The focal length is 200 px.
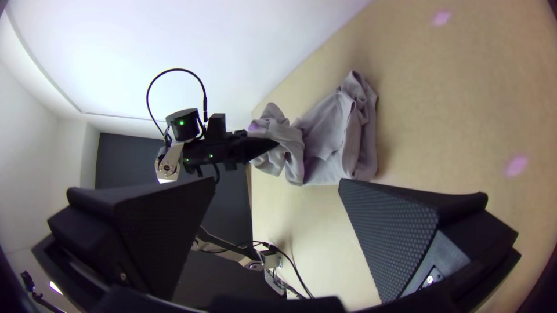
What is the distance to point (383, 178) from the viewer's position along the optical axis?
0.321 meters

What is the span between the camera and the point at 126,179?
1.387m

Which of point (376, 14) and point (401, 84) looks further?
point (376, 14)

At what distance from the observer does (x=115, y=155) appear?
4.570ft

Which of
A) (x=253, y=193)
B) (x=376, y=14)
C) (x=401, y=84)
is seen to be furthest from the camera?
(x=253, y=193)

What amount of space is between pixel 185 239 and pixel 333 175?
0.419m

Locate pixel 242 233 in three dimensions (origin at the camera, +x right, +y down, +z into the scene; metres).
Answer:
(-0.331, 0.973, 1.711)

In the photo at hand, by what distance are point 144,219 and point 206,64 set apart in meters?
0.683

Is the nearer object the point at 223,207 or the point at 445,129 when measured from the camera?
the point at 445,129

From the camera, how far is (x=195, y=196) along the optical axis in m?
0.083

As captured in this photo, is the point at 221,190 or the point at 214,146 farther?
the point at 221,190

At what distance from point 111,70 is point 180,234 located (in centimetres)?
84.5

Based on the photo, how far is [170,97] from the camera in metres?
0.862

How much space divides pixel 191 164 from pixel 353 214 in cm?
38.8

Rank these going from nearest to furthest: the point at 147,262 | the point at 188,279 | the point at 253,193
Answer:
the point at 147,262 → the point at 253,193 → the point at 188,279

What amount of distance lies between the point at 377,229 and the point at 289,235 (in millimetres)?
601

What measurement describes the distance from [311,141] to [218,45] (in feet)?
1.312

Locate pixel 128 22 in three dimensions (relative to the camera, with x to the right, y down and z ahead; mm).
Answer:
(-417, -309, 376)

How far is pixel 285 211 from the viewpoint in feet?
2.076

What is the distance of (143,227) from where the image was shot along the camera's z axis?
0.048 metres

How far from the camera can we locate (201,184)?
0.292 feet

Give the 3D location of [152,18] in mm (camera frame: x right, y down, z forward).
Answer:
(-336, -307, 392)

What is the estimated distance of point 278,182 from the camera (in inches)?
27.83
